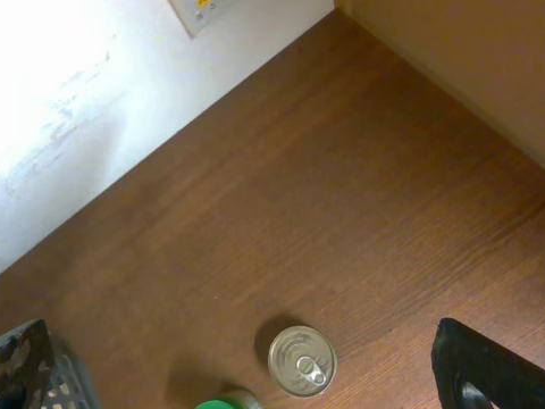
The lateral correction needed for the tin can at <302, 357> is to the right.
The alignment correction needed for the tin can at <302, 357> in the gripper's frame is 6.3 cm to the right and 25.7 cm down.
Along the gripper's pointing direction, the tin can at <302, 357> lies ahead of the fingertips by 23.2 cm.
